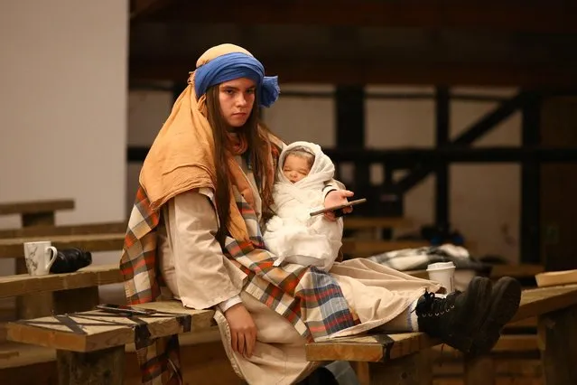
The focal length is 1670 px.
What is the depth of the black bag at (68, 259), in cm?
552.2
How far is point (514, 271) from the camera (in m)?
9.623
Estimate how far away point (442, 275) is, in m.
5.365
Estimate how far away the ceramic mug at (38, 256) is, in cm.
538.6
